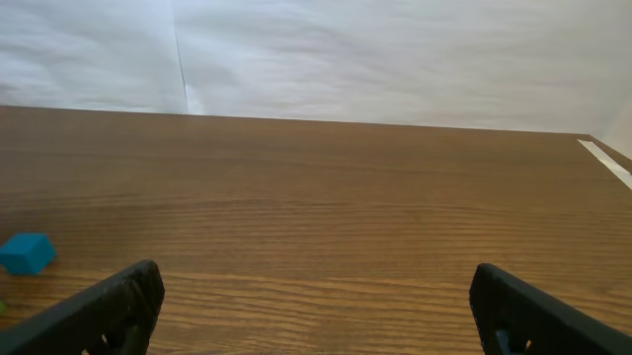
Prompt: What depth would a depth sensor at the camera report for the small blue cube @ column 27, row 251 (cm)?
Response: 28.9

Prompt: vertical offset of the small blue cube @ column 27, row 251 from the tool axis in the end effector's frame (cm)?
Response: down 12.0

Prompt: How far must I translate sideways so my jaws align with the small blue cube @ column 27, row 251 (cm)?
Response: left 26.2

